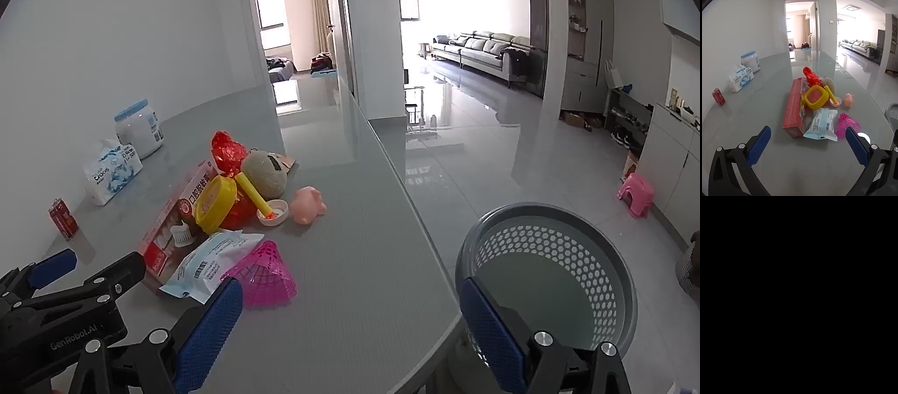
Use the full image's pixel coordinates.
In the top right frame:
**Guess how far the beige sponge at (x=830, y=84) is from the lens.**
About 0.283 metres

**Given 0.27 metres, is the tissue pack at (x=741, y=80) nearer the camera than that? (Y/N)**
N

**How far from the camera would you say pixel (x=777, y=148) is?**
About 0.199 metres

